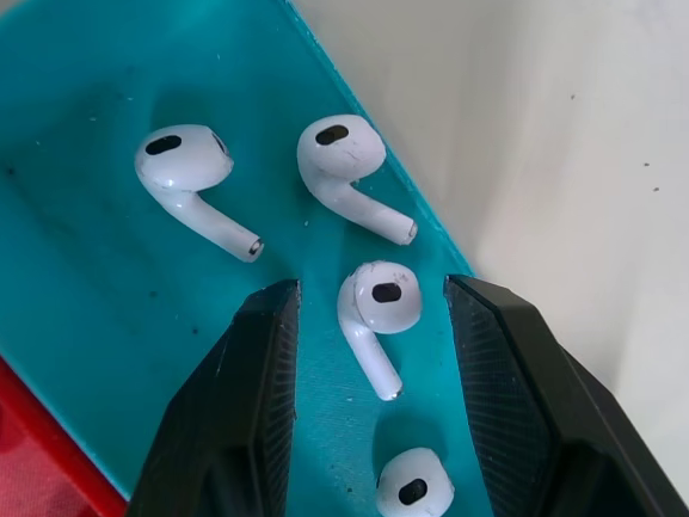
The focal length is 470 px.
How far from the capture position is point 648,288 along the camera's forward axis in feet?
0.417

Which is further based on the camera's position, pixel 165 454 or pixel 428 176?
pixel 428 176

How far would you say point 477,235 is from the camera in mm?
120

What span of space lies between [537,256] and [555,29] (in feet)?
0.190

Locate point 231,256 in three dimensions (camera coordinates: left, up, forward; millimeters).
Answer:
(28, 1, 115)

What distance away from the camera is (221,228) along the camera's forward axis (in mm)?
109

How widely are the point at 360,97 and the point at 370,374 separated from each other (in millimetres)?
67

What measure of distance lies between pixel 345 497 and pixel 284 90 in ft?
0.342

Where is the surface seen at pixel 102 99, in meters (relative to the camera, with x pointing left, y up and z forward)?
(0.056, 0.037, 0.108)

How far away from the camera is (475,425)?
8.4 cm

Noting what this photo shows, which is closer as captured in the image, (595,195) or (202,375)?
(202,375)

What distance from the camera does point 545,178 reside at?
12.1 centimetres

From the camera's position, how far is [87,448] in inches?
3.27

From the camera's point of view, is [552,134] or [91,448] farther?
[552,134]

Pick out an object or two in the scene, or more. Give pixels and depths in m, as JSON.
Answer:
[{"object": "teal tray", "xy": [79, 265], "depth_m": 0.107}]

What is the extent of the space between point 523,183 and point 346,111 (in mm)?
49

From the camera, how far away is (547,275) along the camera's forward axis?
0.403ft

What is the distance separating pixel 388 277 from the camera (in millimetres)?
102
